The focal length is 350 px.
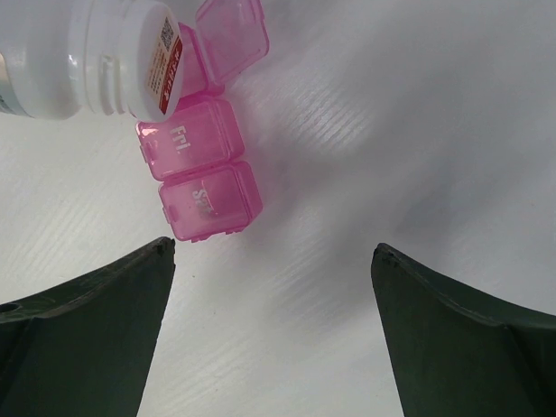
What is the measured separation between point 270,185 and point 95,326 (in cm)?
9.6

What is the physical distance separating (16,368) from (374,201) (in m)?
0.132

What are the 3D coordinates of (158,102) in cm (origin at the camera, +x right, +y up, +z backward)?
(-3.9, 3.5, -11.6)

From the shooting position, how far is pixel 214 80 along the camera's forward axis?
0.136 meters

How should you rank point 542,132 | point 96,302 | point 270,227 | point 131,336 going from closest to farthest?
1. point 96,302
2. point 131,336
3. point 542,132
4. point 270,227

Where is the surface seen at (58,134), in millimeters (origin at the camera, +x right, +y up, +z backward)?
(-117, 39, -186)

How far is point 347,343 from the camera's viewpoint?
17.6 cm

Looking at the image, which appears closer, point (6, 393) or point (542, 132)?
point (6, 393)

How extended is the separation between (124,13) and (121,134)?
0.281 ft

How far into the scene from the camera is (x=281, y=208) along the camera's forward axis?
0.166 meters

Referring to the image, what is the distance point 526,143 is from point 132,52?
0.143 m

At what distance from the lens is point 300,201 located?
0.535ft

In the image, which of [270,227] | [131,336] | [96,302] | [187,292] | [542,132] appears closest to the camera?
[96,302]

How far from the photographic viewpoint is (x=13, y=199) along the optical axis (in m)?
0.206

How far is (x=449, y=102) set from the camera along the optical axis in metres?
0.137

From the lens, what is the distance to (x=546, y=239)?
0.464ft

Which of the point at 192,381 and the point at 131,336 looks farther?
the point at 192,381

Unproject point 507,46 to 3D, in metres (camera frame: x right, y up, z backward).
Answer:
(0.084, 0.059, -0.128)

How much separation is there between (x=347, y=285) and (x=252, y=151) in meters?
0.077

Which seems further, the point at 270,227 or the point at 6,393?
the point at 270,227

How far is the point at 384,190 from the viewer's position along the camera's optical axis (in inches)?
6.00

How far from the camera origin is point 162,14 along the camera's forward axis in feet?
0.356

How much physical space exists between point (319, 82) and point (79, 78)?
8.9 cm
